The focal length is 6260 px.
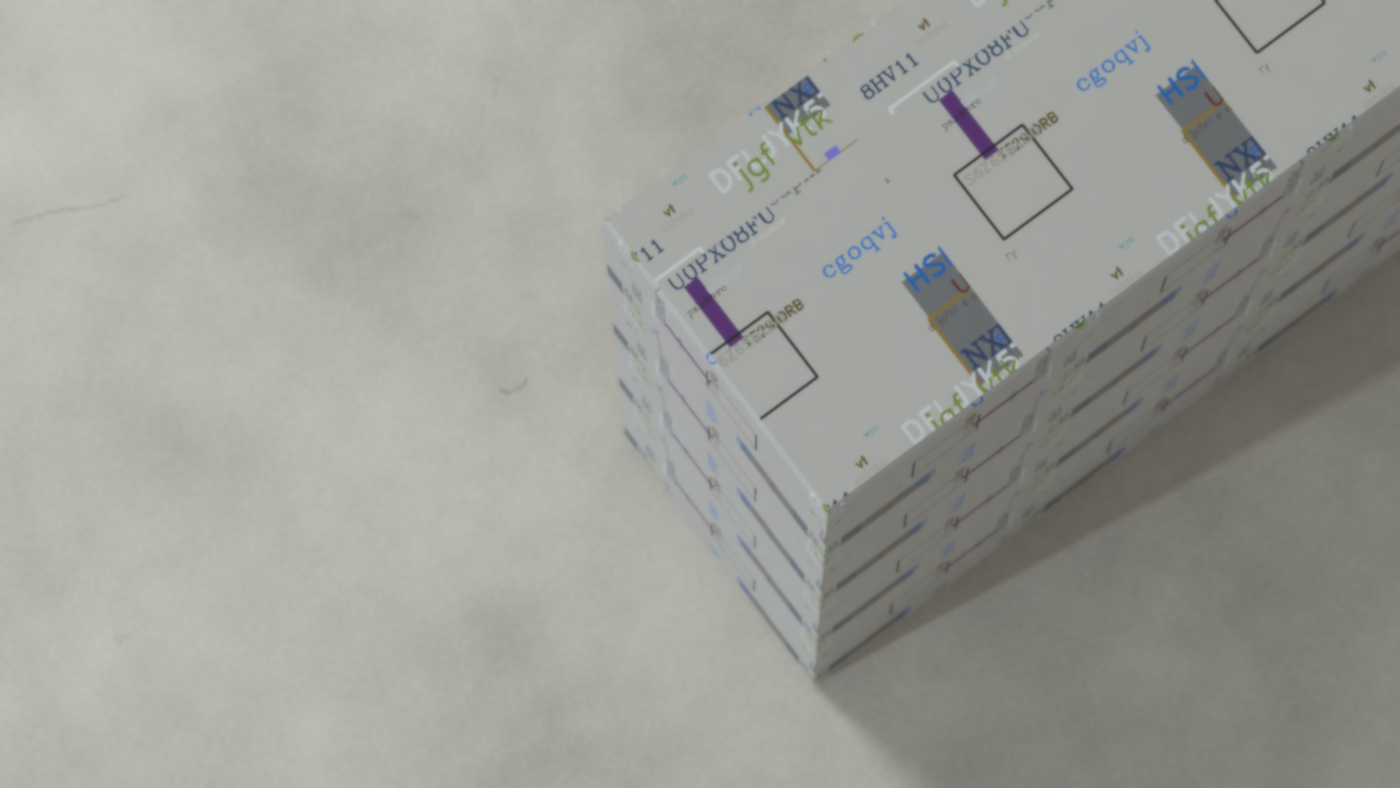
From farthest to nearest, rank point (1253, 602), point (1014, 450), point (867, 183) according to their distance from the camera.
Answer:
1. point (1253, 602)
2. point (1014, 450)
3. point (867, 183)

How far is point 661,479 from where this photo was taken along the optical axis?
118.5 centimetres

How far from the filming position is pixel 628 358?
3.602ft

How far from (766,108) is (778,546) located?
108mm

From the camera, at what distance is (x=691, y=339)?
99.7 cm

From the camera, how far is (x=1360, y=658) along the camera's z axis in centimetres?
118.5

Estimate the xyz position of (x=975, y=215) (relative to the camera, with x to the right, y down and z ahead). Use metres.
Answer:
(0.044, -0.028, 0.998)

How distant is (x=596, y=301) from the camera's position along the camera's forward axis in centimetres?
119.9

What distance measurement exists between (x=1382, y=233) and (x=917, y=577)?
0.354 feet

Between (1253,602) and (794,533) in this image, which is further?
(1253,602)

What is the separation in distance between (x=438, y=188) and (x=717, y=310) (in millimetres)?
216

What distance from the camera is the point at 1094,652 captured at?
3.890 feet

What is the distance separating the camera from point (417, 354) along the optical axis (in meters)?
1.20

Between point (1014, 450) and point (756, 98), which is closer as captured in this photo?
point (1014, 450)

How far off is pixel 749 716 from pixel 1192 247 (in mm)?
215

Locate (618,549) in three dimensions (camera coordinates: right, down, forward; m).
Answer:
(-0.015, 0.030, 1.190)

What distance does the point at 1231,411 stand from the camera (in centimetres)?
119.4

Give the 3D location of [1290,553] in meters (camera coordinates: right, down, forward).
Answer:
(0.112, 0.030, 1.189)

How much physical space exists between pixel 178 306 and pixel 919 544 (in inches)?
6.86

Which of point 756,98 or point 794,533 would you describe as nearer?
point 794,533

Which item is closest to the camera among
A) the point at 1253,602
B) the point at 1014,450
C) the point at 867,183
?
the point at 867,183

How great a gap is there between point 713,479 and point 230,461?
128 millimetres

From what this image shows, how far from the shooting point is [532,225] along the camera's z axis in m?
1.20
